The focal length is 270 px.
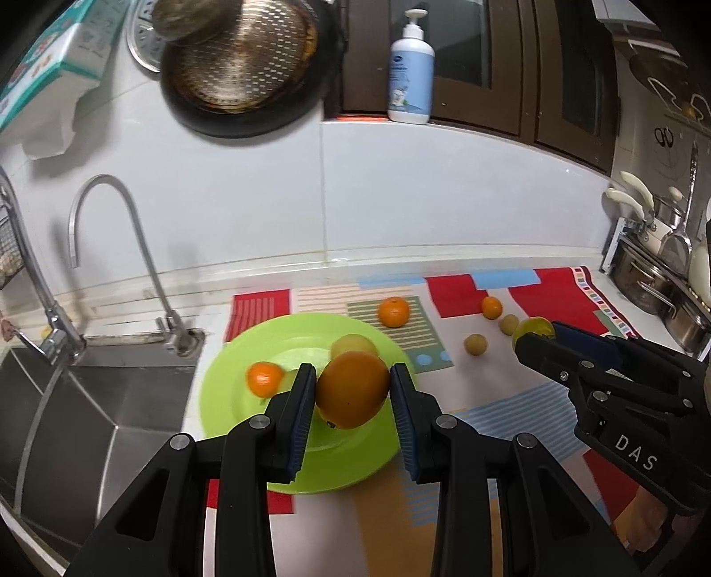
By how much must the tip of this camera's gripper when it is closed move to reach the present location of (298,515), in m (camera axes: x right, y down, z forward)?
(-0.043, 0.136, 0.035)

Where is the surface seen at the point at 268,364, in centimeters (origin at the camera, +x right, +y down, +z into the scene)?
(-8.1, 6.1, 25.0)

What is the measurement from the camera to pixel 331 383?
110 mm

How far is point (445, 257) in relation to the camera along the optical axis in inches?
16.63

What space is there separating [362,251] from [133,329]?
40.1 centimetres

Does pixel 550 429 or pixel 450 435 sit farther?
pixel 550 429

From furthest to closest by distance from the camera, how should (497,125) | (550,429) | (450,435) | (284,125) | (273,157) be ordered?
(497,125)
(273,157)
(284,125)
(550,429)
(450,435)

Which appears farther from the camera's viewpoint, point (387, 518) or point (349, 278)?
point (349, 278)

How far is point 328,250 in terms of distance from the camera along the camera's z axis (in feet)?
1.300

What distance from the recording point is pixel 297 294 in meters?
0.387

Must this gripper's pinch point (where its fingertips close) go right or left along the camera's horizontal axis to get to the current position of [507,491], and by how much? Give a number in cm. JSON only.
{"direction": "right", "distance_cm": 4.4}

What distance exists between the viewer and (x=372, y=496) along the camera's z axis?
0.181 m

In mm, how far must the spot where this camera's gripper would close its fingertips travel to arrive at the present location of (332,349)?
140

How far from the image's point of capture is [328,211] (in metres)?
0.359

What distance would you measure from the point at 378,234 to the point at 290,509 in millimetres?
360

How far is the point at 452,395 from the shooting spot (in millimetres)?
264

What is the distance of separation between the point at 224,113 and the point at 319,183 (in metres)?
0.157

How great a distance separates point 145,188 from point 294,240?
24.2 centimetres

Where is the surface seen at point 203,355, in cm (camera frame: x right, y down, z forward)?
(-19.2, 7.0, 31.1)

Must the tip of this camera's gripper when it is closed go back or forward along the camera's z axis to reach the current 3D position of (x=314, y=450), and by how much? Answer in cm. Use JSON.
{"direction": "forward", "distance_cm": 8.3}

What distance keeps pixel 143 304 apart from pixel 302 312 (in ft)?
0.942

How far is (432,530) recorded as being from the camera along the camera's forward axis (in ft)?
0.501

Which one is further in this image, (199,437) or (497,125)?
(497,125)

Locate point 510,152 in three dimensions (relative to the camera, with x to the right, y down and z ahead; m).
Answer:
(0.251, -0.237, 0.333)

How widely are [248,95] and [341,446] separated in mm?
364

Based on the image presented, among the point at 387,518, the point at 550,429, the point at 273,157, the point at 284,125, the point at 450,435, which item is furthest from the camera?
the point at 273,157

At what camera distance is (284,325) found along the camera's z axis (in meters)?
0.328
